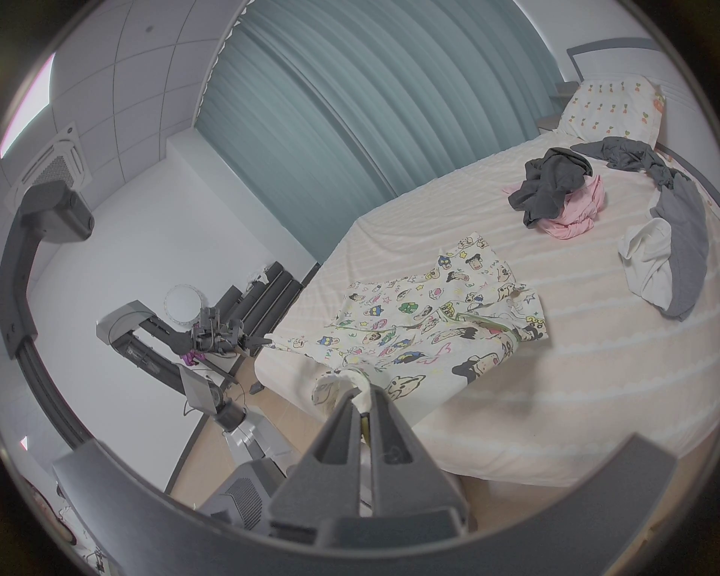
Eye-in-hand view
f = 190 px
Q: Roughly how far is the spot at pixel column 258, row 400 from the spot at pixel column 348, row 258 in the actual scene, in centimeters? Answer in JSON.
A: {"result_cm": 151.9}
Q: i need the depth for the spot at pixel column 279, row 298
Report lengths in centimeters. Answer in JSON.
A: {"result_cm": 242.2}
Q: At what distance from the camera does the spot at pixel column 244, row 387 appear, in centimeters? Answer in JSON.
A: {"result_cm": 177.7}
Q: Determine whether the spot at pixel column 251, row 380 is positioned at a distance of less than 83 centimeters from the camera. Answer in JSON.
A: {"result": false}
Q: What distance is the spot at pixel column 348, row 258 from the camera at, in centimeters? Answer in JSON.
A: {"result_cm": 112.2}
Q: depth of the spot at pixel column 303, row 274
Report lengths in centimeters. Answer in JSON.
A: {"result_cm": 274.1}
